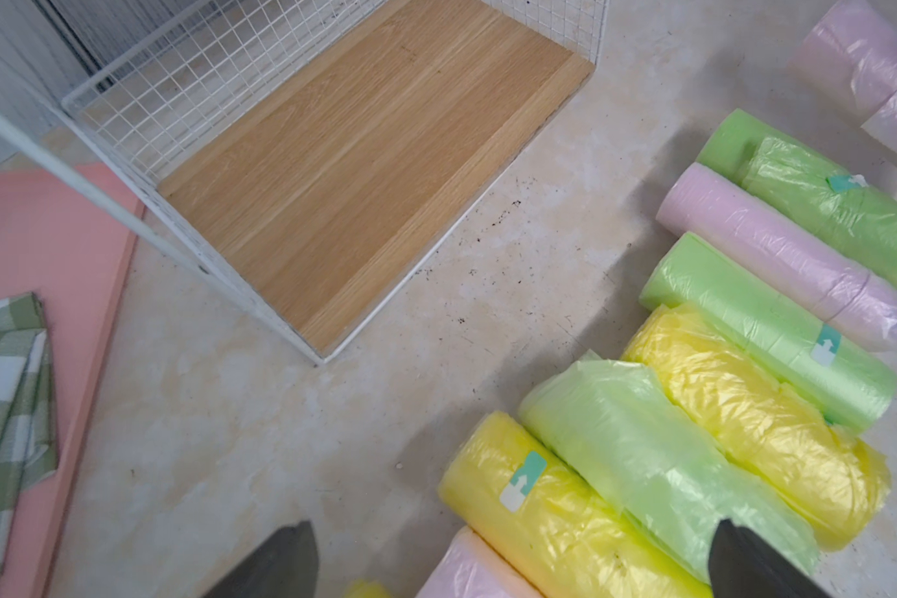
Prompt: Up-down offset from the TCP line to the yellow roll located at <582, 554>, per the wrist camera in centimeters? Round it.
Response: down: 9

Prompt: In this wrist-cam shot, is the yellow roll located at <582, 554> on the left or the right side of the fingers?
Response: right

Prompt: The green roll located at <798, 346> left of the gripper?
Response: No

Prompt: Give me the fingertip distance to the pink roll located at <828, 284>. Use centimeters. Round it.
Response: 24

Prompt: If the gripper moves 8 centimeters in the direction it points, is it still short of the yellow roll located at <582, 554>, or not?
Response: No

